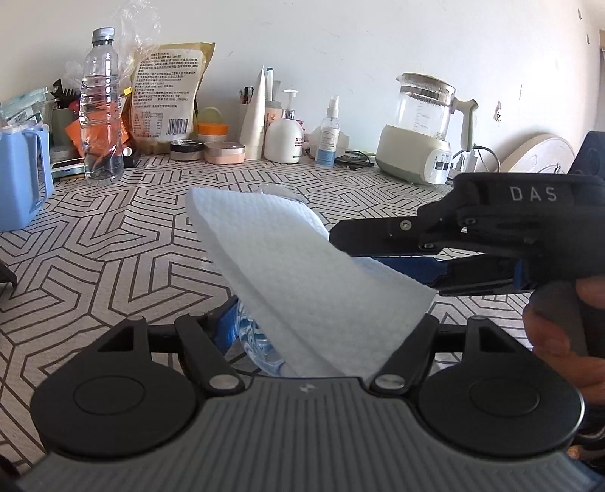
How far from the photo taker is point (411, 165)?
1.749 feet

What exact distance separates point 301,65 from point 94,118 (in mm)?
502

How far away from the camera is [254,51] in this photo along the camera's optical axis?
0.554 m

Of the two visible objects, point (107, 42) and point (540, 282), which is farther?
point (107, 42)

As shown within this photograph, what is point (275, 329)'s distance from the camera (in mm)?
103

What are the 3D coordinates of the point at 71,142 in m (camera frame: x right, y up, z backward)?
(-0.406, 0.162, -0.342)

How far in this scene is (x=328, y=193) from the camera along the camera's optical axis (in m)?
0.408

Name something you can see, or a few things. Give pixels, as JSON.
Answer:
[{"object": "white paper towel", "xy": [298, 273]}]

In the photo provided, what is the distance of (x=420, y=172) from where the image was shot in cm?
52.7

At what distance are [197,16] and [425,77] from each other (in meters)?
0.525

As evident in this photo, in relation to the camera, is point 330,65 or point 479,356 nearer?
point 479,356

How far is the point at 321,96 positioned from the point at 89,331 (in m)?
0.693

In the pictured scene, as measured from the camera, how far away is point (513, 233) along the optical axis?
3.49 inches

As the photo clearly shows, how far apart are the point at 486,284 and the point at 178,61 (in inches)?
22.67

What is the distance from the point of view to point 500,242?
9.7cm

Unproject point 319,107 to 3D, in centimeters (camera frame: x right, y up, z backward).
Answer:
(3.6, 32.7, -66.7)

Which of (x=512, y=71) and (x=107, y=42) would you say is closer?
(x=107, y=42)

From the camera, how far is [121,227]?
0.760ft
